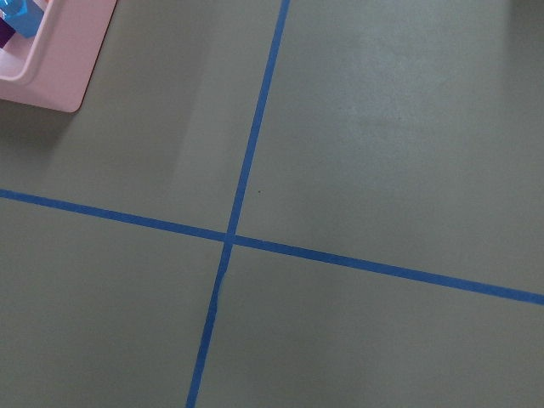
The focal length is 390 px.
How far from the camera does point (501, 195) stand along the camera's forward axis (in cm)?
40.4

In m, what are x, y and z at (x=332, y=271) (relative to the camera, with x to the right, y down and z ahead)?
(0.062, 0.072, 0.409)

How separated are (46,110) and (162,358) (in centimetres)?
33.0

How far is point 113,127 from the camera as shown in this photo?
0.470m

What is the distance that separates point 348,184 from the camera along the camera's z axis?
424 millimetres

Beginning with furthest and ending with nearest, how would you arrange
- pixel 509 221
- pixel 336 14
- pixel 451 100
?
1. pixel 336 14
2. pixel 451 100
3. pixel 509 221

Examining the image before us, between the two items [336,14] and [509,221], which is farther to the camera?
[336,14]

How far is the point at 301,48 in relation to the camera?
0.462 metres

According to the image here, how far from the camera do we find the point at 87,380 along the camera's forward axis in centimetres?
41.6

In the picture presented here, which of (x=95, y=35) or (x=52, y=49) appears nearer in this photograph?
(x=52, y=49)

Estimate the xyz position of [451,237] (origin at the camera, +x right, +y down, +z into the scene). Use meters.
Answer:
(0.183, 0.036, 0.402)

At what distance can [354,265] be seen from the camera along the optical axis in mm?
407

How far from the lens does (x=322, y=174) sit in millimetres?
430

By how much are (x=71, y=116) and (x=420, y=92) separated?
0.411 metres

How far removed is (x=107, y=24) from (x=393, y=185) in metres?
0.401

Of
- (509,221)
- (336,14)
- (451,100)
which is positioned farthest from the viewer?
(336,14)

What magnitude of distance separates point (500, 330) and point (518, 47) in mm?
304

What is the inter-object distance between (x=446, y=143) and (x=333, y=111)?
0.126m

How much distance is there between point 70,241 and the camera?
0.448 m

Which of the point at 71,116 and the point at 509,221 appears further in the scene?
the point at 71,116

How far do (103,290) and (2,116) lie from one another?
10.31 inches

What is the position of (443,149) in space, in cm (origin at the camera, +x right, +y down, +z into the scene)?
(18.2, -5.7, 42.0)

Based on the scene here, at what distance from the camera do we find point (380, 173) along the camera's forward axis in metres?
0.422
